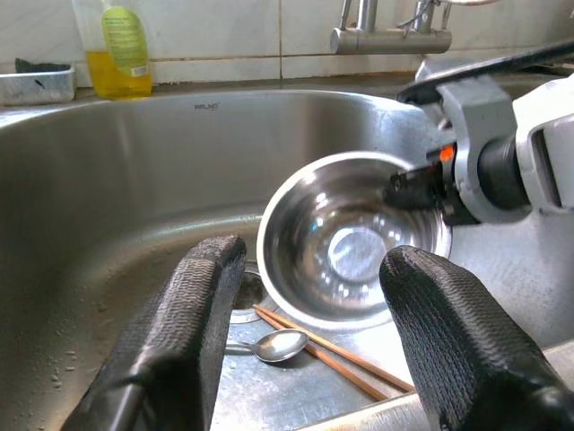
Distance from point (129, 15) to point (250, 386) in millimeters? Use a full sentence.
A string stretched from point (250, 386) to point (129, 15) would measure 405 millimetres.
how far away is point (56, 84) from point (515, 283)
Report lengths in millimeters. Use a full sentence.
The actual distance between point (515, 283) and point (56, 84) is close to 492 millimetres.
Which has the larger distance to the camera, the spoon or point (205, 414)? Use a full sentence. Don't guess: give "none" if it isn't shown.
Depth comparison of the spoon and point (205, 414): the farther is the spoon.
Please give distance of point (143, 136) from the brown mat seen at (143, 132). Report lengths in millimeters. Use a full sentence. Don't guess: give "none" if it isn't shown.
none
